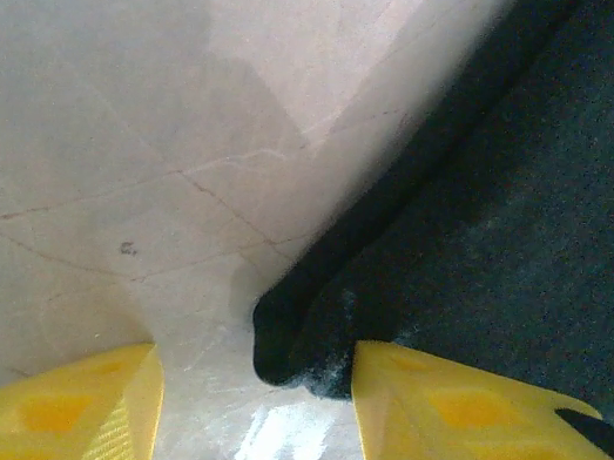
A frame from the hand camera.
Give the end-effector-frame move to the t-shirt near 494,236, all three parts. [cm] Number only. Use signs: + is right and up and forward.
4.8, 2.4, 1.0
